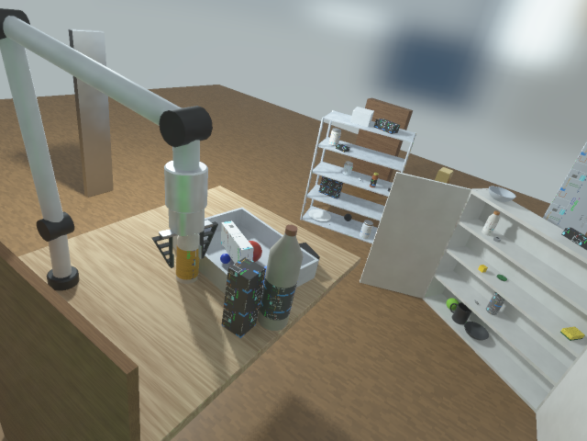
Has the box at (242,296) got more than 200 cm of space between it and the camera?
Nope.
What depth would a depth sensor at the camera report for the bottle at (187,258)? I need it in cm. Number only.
112.1
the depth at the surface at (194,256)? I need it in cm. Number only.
113.0
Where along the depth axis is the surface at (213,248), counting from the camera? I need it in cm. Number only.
134.4
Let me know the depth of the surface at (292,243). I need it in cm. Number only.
95.4
